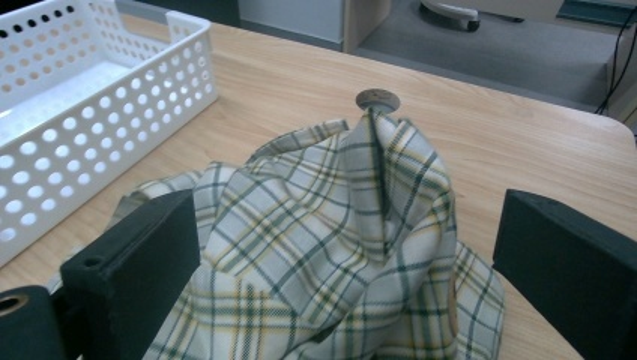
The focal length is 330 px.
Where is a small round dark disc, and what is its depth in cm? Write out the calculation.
Pixel: (376, 98)
Edges: (357, 97), (400, 103)
Apparent size = √((400 - 357)² + (103 - 97)²) = 43 px
Actual size ≈ 4.9 cm
Depth = focal length · actual size / apparent size = 330 · 4.9 / 43 = 37.6 cm
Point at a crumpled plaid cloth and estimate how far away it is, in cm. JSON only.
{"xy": [331, 248], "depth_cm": 16.1}
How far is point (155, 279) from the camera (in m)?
0.07
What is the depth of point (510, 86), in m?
1.46
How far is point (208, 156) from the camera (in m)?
0.31
